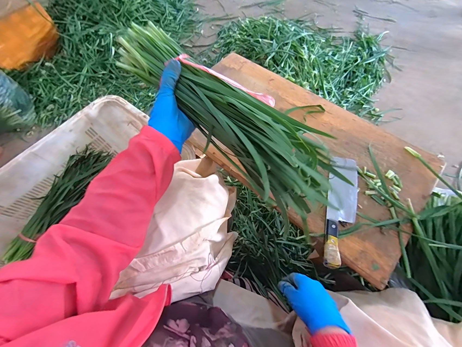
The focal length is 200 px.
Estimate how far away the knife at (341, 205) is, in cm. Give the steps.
Opposite edges: (346, 158), (336, 268)
Real size across the line of sight ≈ 26.2 cm
Size in the image = sqrt((346 - 336)^2 + (268 - 158)^2) = 110 px
Distance from the camera = focal length * real size / size in the image = 200 * 26.2 / 110 = 47.6 cm
